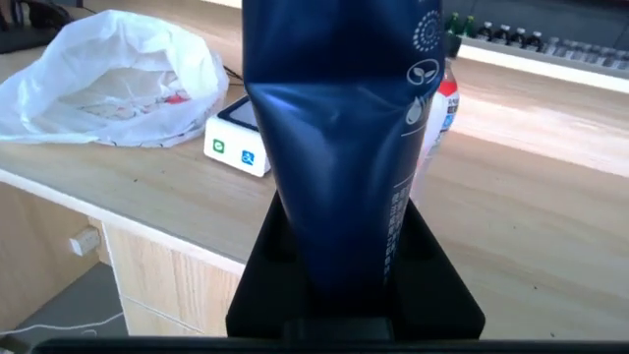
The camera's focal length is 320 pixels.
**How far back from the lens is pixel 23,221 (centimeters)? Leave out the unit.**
101.6

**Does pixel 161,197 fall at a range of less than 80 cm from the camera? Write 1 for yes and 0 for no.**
1

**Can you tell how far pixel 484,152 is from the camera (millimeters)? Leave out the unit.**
599

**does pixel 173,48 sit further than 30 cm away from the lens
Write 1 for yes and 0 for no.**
1

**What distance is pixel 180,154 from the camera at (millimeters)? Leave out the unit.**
445

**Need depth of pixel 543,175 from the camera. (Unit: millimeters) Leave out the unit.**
550

